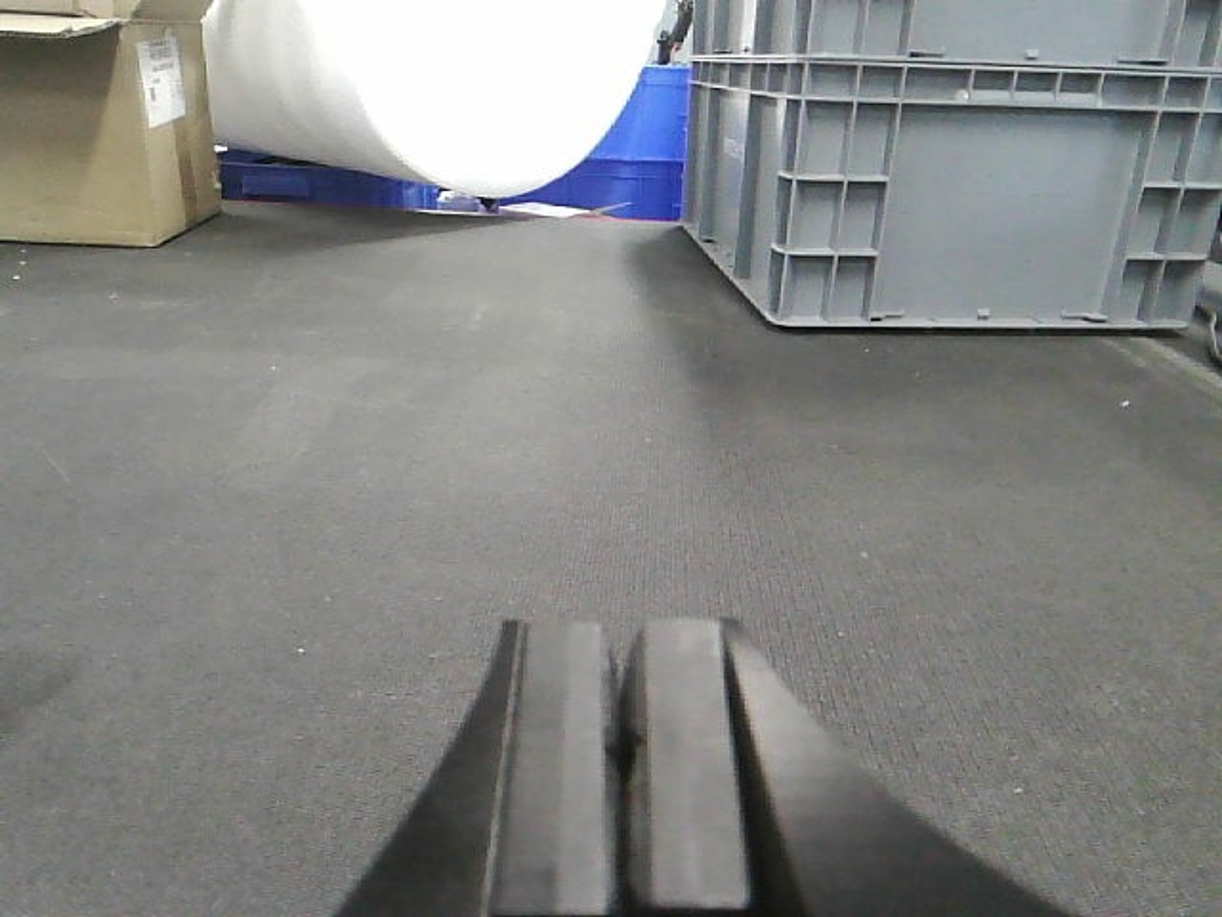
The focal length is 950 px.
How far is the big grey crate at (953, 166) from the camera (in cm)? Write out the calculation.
Actual size ~ 21.6 cm
Opposite edges: (952, 325), (955, 67)
Size in the image = sqrt((955 - 952)**2 + (325 - 67)**2) = 258 px
Depth = focal length * actual size / size in the image = 950 * 21.6 / 258 = 79.5 cm
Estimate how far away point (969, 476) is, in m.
0.57
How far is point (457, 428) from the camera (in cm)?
61.8
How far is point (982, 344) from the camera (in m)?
0.83
